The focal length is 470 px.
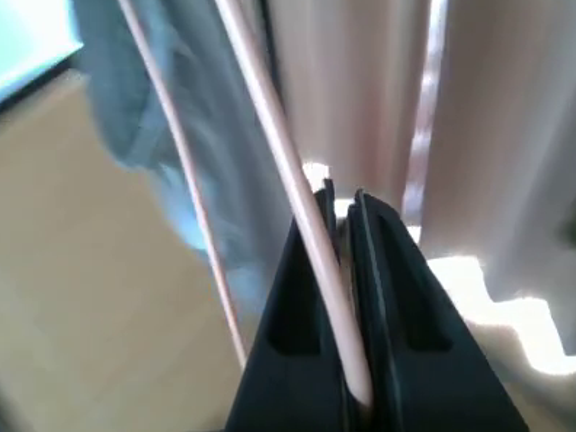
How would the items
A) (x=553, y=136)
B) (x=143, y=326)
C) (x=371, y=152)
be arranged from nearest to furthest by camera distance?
(x=553, y=136), (x=371, y=152), (x=143, y=326)

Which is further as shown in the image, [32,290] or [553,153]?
[32,290]

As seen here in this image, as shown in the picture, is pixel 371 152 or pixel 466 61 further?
pixel 371 152

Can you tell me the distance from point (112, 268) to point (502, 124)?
104.6 centimetres

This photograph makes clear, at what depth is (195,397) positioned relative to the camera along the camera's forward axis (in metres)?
1.075

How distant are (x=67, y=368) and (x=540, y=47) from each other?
1198 mm

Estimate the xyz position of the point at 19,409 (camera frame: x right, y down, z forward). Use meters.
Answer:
(-0.646, 0.467, 1.157)

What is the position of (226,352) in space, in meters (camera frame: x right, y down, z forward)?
(-0.144, 0.322, 1.119)

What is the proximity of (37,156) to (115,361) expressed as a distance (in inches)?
31.40

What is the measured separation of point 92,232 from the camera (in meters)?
1.384

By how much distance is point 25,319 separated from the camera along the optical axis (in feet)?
4.206

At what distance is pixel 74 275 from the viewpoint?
1319 mm

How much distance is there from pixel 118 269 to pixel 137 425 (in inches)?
16.28

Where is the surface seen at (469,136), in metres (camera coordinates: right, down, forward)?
(0.270, -0.119, 0.698)

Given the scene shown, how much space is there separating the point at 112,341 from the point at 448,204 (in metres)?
0.871

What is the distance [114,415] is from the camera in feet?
3.596

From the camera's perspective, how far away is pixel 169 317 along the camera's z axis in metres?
1.192

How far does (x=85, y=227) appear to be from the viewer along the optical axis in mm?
1395

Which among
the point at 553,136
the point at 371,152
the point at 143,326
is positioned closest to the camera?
the point at 553,136

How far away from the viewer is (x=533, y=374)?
0.939m

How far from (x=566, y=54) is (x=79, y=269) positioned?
1.239 meters

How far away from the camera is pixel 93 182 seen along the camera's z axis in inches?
58.16
